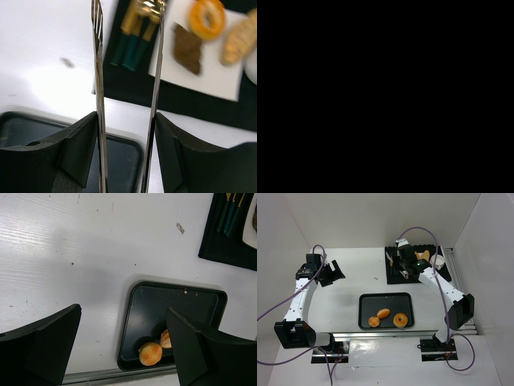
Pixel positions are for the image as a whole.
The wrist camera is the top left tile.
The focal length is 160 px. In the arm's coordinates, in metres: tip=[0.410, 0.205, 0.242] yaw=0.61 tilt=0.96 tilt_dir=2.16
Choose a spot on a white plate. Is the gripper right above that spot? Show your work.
White plate: at (209, 76)
Where the gripper would land: (127, 111)
Offset right in the image ≈ 0.194 m
Offset up in the image ≈ 0.083 m
Image right, in the arm's axes = (cos(yaw), sin(yaw)) = (cos(0.61), sin(0.61)) = (0.820, 0.573)
Image up, in the arm's axes = (-sin(yaw), cos(yaw)) = (-0.573, 0.820)
Move = offset right × image right + offset up × image up = 0.194 × (0.820, 0.573) + 0.083 × (-0.573, 0.820) = (0.112, 0.179) m
Target = tip + move = (0.410, 0.205) + (0.112, 0.179) = (0.522, 0.384) m
Distance to move = √(0.112² + 0.179²) = 0.211 m
Lined up (within 0.02 m)? 0.211 ≥ 0.02, so no
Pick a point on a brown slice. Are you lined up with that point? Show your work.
Brown slice: at (187, 49)
Where the gripper would land: (127, 111)
Offset right in the image ≈ 0.130 m
Offset up in the image ≈ 0.135 m
Image right, in the arm's axes = (cos(yaw), sin(yaw)) = (cos(0.61), sin(0.61)) = (0.820, 0.573)
Image up, in the arm's axes = (-sin(yaw), cos(yaw)) = (-0.573, 0.820)
Move = offset right × image right + offset up × image up = 0.130 × (0.820, 0.573) + 0.135 × (-0.573, 0.820) = (0.029, 0.185) m
Target = tip + move = (0.410, 0.205) + (0.029, 0.185) = (0.439, 0.390) m
Distance to move = √(0.029² + 0.185²) = 0.187 m
Lined up (within 0.02 m)? 0.187 ≥ 0.02, so no
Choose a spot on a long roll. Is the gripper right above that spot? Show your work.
Long roll: at (237, 38)
Where the gripper would land: (127, 111)
Offset right in the image ≈ 0.244 m
Offset up in the image ≈ 0.162 m
Image right, in the arm's axes = (cos(yaw), sin(yaw)) = (cos(0.61), sin(0.61)) = (0.820, 0.573)
Image up, in the arm's axes = (-sin(yaw), cos(yaw)) = (-0.573, 0.820)
Move = offset right × image right + offset up × image up = 0.244 × (0.820, 0.573) + 0.162 × (-0.573, 0.820) = (0.107, 0.273) m
Target = tip + move = (0.410, 0.205) + (0.107, 0.273) = (0.517, 0.478) m
Distance to move = √(0.107² + 0.273²) = 0.293 m
Lined up (within 0.02 m)? 0.293 ≥ 0.02, so no
